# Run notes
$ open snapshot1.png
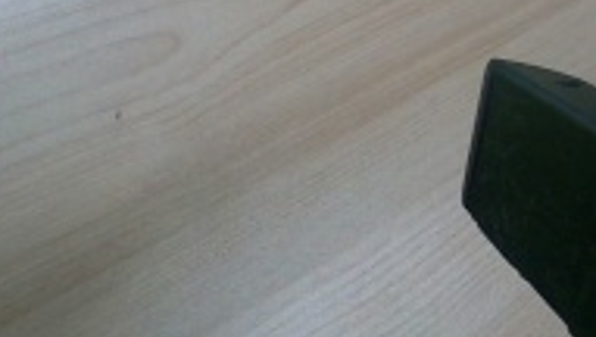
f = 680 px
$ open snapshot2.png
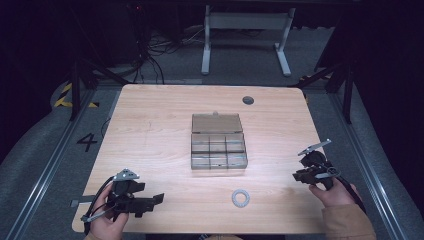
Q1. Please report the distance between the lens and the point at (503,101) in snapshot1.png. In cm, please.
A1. 10 cm

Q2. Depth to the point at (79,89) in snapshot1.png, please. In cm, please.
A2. 16 cm

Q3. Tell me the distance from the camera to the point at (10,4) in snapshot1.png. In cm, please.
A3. 15 cm

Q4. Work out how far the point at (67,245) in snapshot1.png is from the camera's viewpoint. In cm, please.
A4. 15 cm

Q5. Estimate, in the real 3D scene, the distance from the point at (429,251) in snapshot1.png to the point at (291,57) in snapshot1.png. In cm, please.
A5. 6 cm

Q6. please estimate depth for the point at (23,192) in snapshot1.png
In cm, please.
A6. 14 cm

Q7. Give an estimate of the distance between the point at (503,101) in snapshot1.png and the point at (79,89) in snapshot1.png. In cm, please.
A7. 10 cm

